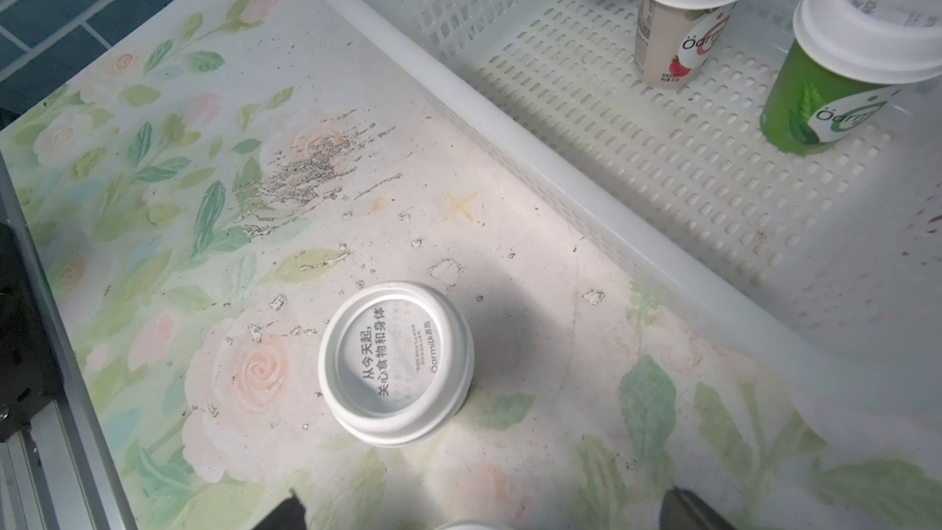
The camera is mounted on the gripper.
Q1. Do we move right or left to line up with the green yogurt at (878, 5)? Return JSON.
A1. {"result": "right"}

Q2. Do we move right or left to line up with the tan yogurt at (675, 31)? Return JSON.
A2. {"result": "right"}

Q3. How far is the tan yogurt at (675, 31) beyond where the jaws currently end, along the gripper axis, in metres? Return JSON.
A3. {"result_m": 0.207}

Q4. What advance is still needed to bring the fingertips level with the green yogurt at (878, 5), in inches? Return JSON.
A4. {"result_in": 6.2}

